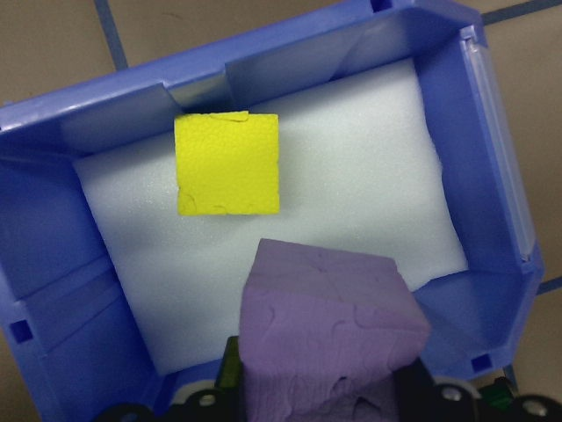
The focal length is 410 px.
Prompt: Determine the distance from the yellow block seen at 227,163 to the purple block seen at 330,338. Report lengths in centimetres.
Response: 13.9 centimeters.

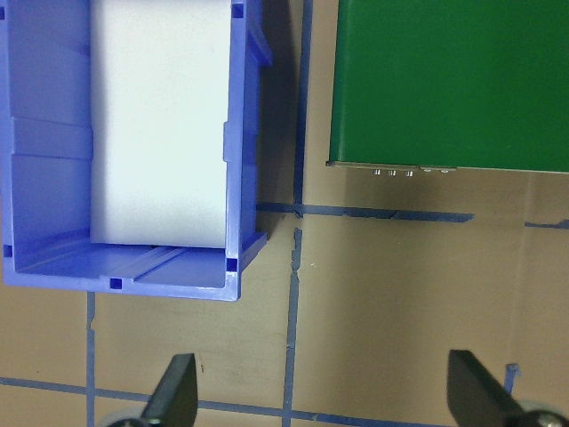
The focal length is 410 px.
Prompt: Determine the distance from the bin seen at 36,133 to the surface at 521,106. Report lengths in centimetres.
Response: 41.6 centimeters.

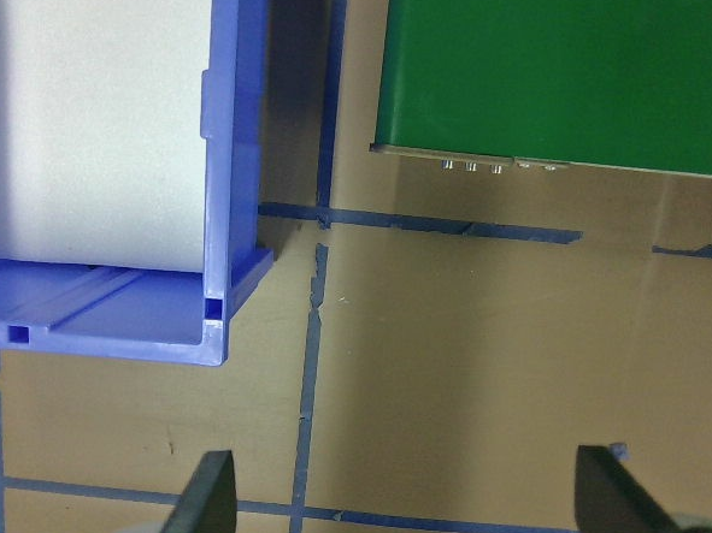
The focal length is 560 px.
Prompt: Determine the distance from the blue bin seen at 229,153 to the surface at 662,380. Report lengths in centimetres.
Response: 35.1 centimeters.

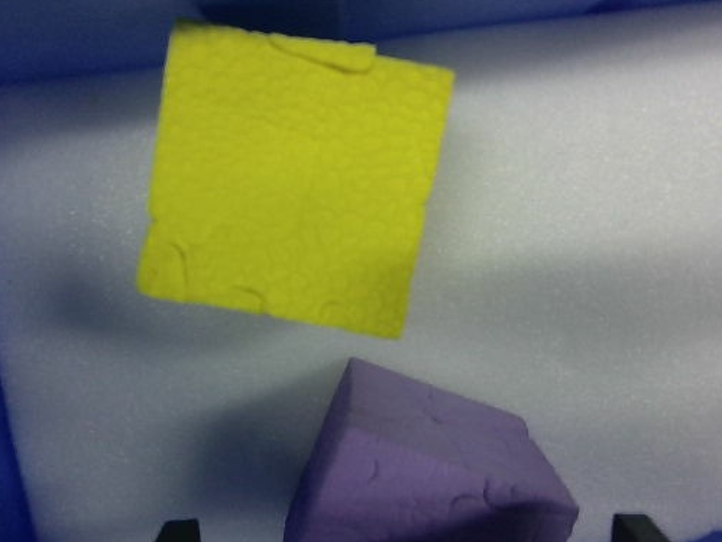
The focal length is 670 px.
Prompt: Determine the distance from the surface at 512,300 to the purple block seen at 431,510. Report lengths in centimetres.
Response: 7.9 centimeters.

